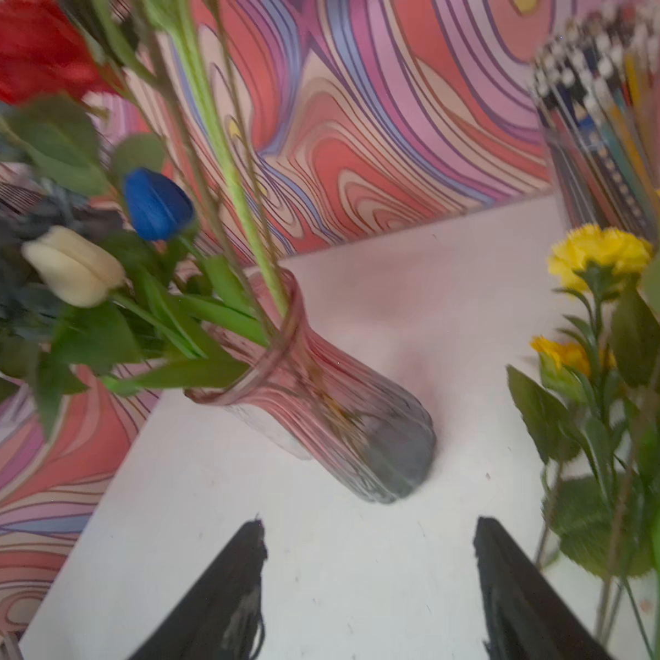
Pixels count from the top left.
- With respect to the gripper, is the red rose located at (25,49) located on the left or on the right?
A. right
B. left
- B. left
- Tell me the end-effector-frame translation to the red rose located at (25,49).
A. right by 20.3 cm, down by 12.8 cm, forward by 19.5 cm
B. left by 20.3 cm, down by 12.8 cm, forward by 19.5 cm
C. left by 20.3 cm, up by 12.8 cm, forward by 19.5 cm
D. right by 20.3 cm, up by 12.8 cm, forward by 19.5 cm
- C. left by 20.3 cm, up by 12.8 cm, forward by 19.5 cm
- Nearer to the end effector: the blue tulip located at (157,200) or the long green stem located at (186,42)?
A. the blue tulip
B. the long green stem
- B. the long green stem
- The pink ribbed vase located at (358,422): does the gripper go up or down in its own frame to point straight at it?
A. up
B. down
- B. down
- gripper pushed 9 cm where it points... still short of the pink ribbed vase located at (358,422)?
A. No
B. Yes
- B. Yes
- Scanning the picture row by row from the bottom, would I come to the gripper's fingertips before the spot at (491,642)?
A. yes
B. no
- B. no
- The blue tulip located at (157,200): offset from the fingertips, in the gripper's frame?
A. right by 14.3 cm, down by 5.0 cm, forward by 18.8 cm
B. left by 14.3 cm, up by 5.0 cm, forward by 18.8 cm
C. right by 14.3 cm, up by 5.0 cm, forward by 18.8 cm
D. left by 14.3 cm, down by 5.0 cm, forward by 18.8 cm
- B. left by 14.3 cm, up by 5.0 cm, forward by 18.8 cm
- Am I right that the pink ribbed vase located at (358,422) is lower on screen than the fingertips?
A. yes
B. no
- B. no
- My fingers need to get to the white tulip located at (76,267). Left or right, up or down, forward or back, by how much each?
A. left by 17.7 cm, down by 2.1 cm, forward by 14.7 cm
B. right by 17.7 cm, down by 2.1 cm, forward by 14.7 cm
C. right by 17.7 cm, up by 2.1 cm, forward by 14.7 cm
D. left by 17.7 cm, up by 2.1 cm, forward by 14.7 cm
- D. left by 17.7 cm, up by 2.1 cm, forward by 14.7 cm
